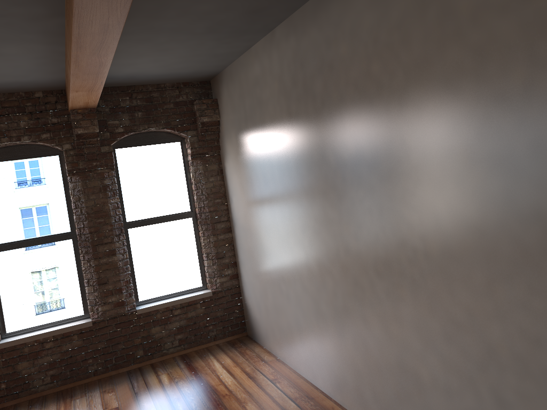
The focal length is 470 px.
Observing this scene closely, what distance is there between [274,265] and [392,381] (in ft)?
6.44

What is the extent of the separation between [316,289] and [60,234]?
3.22m

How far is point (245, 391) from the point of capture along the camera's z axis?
4689mm

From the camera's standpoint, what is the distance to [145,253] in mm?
5968

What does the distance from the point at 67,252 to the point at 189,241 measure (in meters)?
1.46

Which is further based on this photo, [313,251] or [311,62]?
[313,251]

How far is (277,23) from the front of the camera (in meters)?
4.12

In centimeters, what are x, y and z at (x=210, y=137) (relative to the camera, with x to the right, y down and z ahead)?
(-81, -59, 608)

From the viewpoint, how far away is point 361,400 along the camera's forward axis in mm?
3827

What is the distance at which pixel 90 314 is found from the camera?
18.4ft

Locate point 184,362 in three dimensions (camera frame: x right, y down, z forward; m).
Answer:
(-1.07, 2.15, 5.67)

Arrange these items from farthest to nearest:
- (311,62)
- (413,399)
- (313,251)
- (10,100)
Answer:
(10,100), (313,251), (311,62), (413,399)

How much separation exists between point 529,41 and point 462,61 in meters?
0.38

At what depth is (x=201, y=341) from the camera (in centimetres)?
605

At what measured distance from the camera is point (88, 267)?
5569 millimetres

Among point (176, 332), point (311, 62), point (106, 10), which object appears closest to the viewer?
point (106, 10)

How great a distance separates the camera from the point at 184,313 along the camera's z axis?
5969 mm

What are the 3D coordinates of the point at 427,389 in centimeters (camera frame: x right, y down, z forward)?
(99, 133, 305)

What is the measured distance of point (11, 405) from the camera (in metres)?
5.14

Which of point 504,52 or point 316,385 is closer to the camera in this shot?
point 504,52

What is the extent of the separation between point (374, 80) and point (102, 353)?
4529mm

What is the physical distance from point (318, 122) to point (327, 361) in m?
2.16
